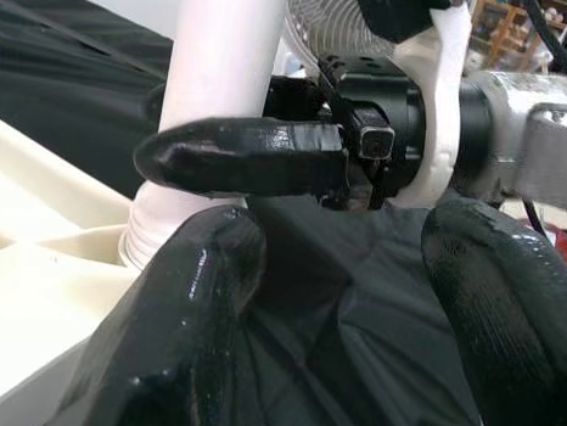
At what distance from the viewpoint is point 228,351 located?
7.7 cm

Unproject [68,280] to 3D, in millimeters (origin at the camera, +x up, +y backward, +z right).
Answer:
(-25, -183, -79)

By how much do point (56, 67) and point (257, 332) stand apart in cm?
33.6

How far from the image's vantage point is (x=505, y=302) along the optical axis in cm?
6.8

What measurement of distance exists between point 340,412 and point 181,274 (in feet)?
0.55

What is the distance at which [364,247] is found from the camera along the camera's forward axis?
12.37 inches

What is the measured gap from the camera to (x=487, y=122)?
0.19 m

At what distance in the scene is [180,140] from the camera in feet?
0.52

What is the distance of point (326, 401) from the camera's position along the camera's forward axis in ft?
0.71

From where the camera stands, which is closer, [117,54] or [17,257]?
[17,257]

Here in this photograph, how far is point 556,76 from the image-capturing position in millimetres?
198

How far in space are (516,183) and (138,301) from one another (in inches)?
6.96

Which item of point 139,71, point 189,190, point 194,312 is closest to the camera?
point 194,312

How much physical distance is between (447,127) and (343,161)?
4.1 cm

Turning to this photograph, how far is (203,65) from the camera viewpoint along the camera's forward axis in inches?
6.72

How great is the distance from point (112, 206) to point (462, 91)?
156mm

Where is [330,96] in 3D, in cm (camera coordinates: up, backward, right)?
(4.4, -18.5, 1.8)

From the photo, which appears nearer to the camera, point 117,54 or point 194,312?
point 194,312

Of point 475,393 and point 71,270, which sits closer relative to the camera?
point 475,393

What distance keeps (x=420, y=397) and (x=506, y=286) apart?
18.6cm

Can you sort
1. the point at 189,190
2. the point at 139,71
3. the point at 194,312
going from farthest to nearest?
1. the point at 139,71
2. the point at 189,190
3. the point at 194,312

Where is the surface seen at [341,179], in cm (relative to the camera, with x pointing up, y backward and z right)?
(1.2, -17.0, 2.0)

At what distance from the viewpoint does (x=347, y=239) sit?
1.042ft
